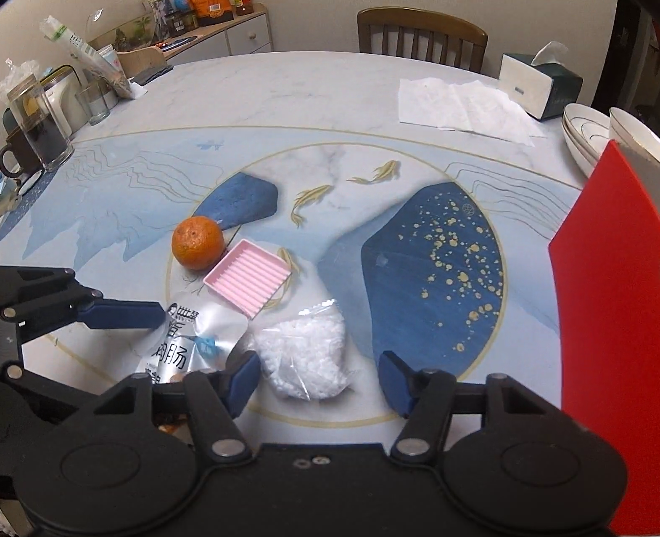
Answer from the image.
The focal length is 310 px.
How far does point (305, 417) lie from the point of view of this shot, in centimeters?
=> 15
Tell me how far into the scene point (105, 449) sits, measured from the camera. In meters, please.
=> 0.04
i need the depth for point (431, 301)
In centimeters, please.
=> 19
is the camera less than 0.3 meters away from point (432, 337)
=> Yes.
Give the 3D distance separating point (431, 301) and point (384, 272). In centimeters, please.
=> 4
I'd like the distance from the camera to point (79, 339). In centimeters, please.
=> 18
